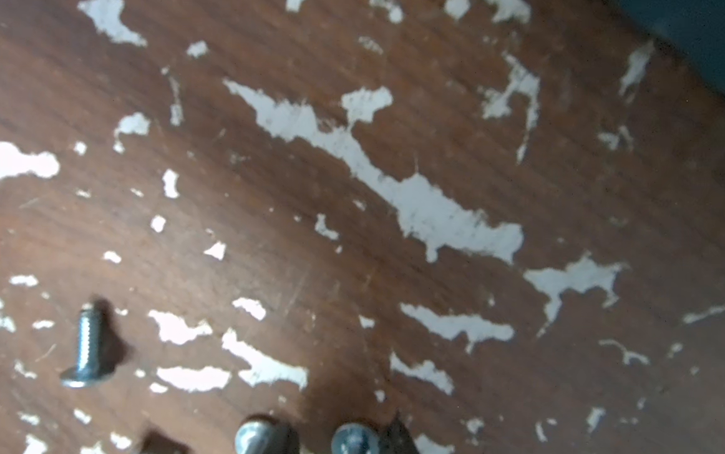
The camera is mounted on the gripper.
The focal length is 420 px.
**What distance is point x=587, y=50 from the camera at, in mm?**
approximately 80 mm

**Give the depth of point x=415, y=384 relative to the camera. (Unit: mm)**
approximately 98 mm

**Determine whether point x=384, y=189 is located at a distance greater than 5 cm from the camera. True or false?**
true

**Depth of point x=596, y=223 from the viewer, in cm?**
approximately 8.8 cm

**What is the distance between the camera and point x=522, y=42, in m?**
approximately 0.081 m

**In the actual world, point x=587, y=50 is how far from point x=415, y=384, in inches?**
approximately 2.9 in

